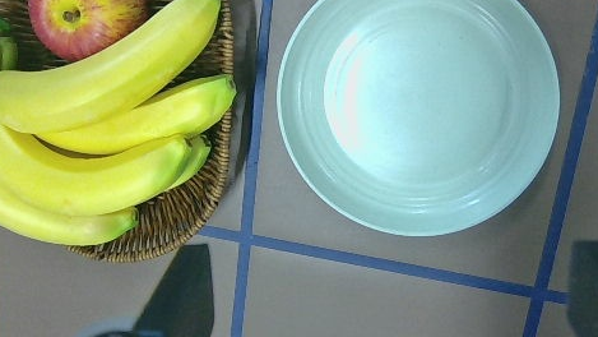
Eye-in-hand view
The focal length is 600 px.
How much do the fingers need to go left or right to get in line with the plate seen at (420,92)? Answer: 3.5 centimeters right.
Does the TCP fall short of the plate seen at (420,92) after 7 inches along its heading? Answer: Yes.
